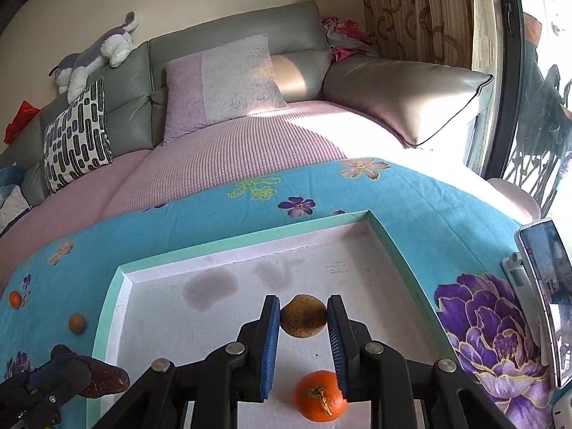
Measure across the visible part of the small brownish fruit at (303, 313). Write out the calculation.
Actual size ≈ 2.5 cm
Opposite edges: (303, 294), (303, 338)
Apparent size = 338 − 294 = 44 px
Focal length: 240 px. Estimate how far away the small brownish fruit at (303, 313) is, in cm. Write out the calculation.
Distance from the camera = focal length × actual size ÷ apparent size = 240 × 2.5 ÷ 44 = 13.6 cm
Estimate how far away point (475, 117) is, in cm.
41.3
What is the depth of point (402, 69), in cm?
48.0
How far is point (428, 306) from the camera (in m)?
0.16
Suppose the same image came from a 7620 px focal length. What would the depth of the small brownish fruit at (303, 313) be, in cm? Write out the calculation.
Distance from the camera = focal length × actual size ÷ apparent size = 7620 × 2.5 ÷ 44 = 433.0 cm
